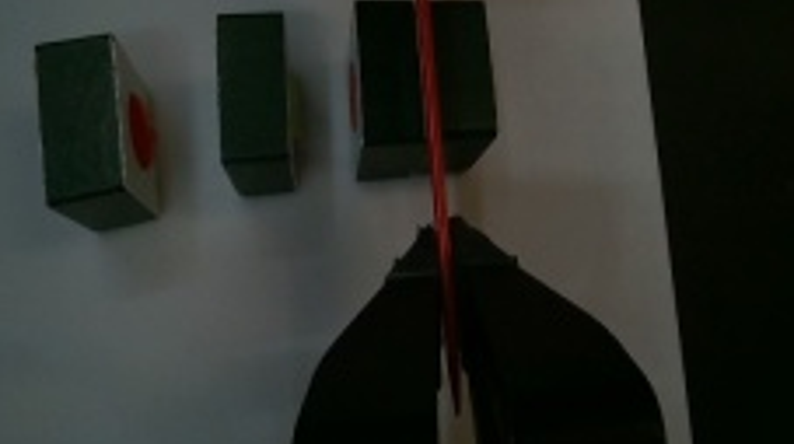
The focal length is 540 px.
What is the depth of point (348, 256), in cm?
17.7
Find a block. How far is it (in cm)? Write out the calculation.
Pixel: (96, 117)
Opposite edges: (44, 136), (152, 128)
Size in the image = sqrt((152 - 44)**2 + (136 - 128)**2) = 108 px
Actual size ~ 3.0 cm
Depth = focal length * actual size / size in the image = 540 * 3.0 / 108 = 15.0 cm
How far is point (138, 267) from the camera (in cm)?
16.7
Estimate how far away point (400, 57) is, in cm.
15.2
